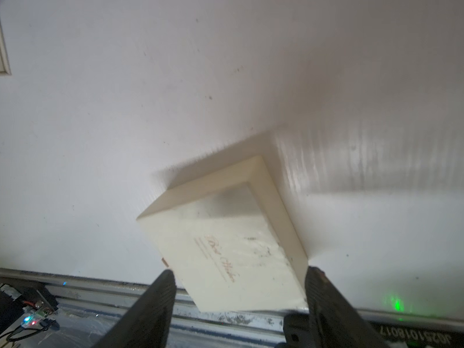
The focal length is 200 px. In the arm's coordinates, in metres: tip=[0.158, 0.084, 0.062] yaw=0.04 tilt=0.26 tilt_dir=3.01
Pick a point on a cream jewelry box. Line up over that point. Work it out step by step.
Cream jewelry box: pixel (219, 229)
Going straight down, the gripper lands at: (245, 243)
Offset right in the image ≈ -0.017 m
Offset up in the image ≈ 0.007 m
Image right, in the arm's axes = (cos(yaw), sin(yaw)) = (cos(0.04), sin(0.04)) = (0.999, 0.040)
Image up, in the arm's axes = (-sin(yaw), cos(yaw)) = (-0.040, 0.999)
Move = offset right × image right + offset up × image up = -0.017 × (0.999, 0.040) + 0.007 × (-0.040, 0.999) = (-0.017, 0.006) m
Goal = tip + move = (0.158, 0.084) + (-0.017, 0.006) = (0.141, 0.090) m
Distance to move = √((-0.017)² + 0.006²) = 0.018 m
Lined up before the move (within 0.02 m)? 0.018 < 0.02, so yes
